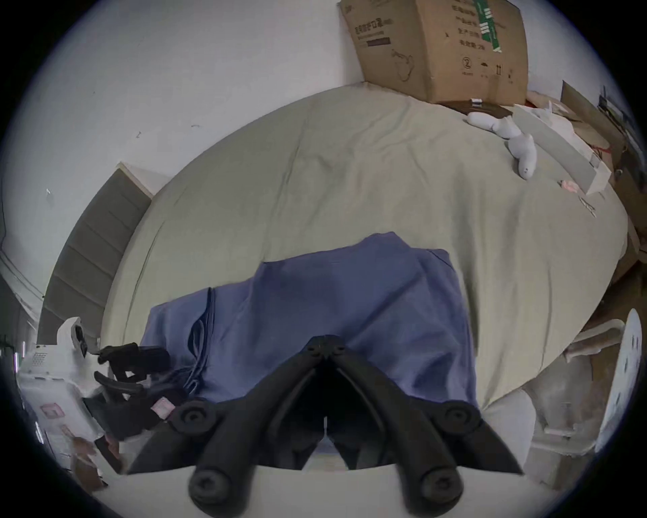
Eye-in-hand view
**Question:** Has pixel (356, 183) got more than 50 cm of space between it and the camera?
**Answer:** No

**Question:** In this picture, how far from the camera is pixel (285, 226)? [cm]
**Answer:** ~25.8 cm

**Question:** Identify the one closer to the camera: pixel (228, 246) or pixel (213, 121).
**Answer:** Pixel (228, 246)

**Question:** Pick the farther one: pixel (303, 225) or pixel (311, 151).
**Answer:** Pixel (311, 151)

